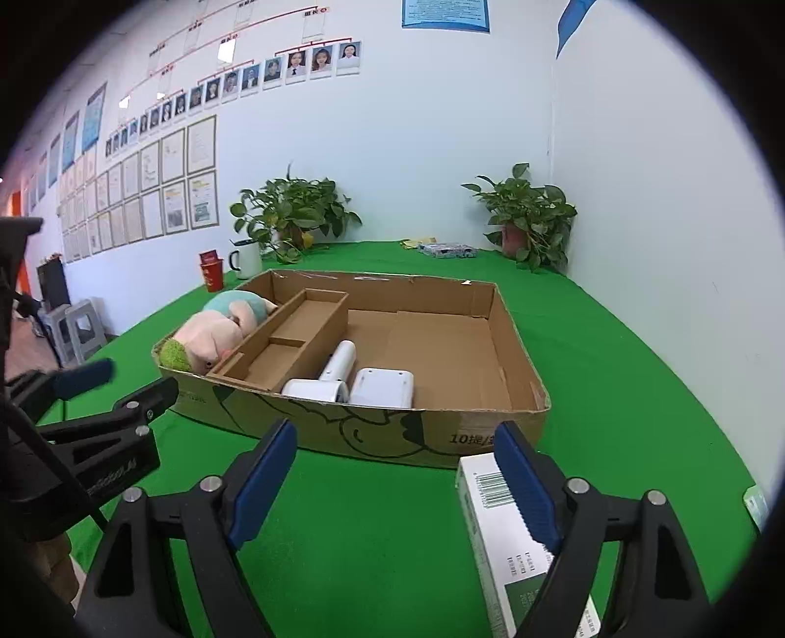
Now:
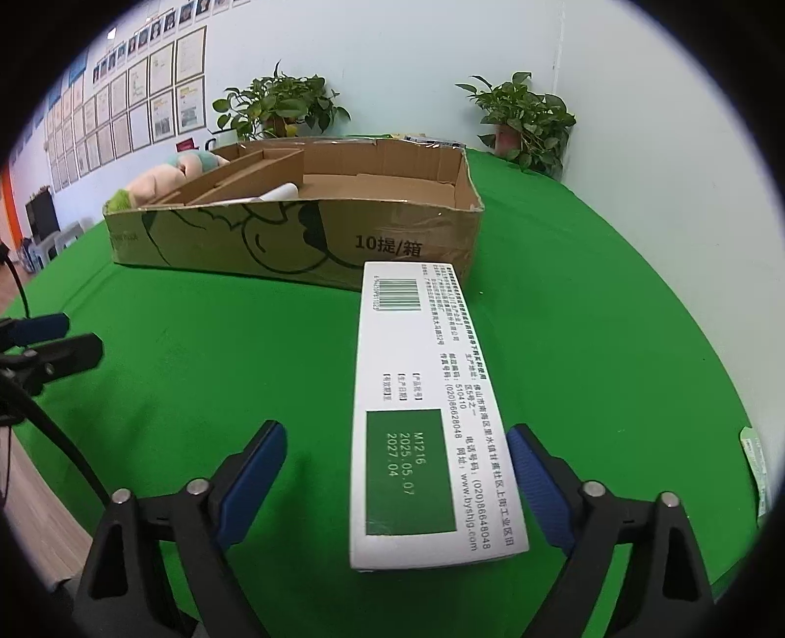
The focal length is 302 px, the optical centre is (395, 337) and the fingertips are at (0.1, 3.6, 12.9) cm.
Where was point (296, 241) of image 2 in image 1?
[395, 437]
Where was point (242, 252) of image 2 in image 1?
[336, 439]
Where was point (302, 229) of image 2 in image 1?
[403, 429]
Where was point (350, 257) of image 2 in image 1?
[443, 448]
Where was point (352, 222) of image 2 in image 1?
[448, 425]
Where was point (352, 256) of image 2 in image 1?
[445, 448]
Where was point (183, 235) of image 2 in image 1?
[266, 413]
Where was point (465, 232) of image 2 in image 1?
[536, 427]
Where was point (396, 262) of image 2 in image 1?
[485, 454]
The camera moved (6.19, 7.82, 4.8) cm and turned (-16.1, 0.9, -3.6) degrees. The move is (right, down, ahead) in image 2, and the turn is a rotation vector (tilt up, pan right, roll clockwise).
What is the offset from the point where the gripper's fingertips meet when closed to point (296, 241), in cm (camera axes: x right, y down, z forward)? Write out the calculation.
Same point in image 1: (395, 437)
Lens distortion: too large to triangulate
Depth ≈ 19.3 cm
Right of the camera ≈ -6.9 cm
Down from the camera ≈ -6.6 cm
Offset = (right, down, depth) - fingertips = (-6.9, -6.6, 19.3) - (0.1, 3.6, 12.9) = (-7.0, -10.2, 6.4) cm
Between the fingers? no
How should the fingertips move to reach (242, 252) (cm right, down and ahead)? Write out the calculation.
Same point in image 1: (336, 439)
Lens distortion: too large to triangulate
Depth ≈ 20.6 cm
Right of the camera ≈ -11.9 cm
Down from the camera ≈ -6.6 cm
Offset = (right, down, depth) - fingertips = (-11.9, -6.6, 20.6) - (0.1, 3.6, 12.9) = (-12.0, -10.2, 7.7) cm
Between the fingers? no
